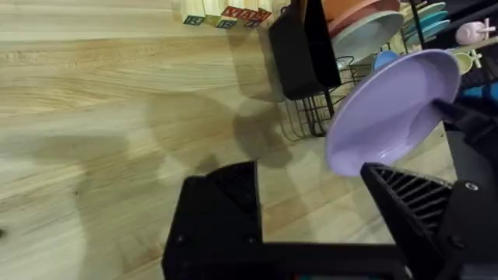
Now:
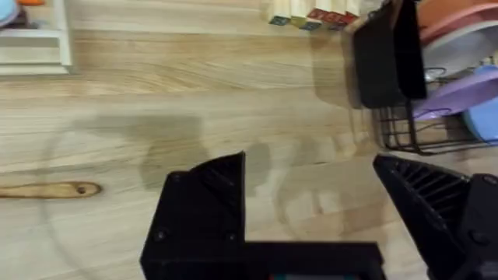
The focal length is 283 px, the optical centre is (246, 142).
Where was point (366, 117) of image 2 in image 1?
[291, 109]
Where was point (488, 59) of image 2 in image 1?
[386, 45]
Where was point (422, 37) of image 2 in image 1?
[330, 29]
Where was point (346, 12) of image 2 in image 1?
[259, 9]
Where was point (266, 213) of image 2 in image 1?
hidden
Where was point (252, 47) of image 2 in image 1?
[168, 49]
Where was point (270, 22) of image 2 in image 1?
[184, 22]
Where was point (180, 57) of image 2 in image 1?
[85, 66]
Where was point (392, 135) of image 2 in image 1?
[317, 123]
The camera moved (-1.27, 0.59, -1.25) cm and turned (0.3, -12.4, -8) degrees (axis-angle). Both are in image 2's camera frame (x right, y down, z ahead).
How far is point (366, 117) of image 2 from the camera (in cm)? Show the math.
In image 1: (291, 109)
Lens distortion: small
With the camera's turn undone = (291, 109) rotated by (-0.3, 12.4, 8) degrees = (361, 120)
Parallax in x = 361 - 366 = -5 px, too small to triangulate
Depth by eye ≈ 55.2 cm
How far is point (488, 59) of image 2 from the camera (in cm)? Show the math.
In image 1: (386, 45)
Lens distortion: small
With the camera's turn undone = (386, 45) rotated by (-0.3, 12.4, 8) degrees = (487, 60)
Parallax in x = 487 - 488 = -1 px, too small to triangulate
Depth by eye ≈ 69.0 cm
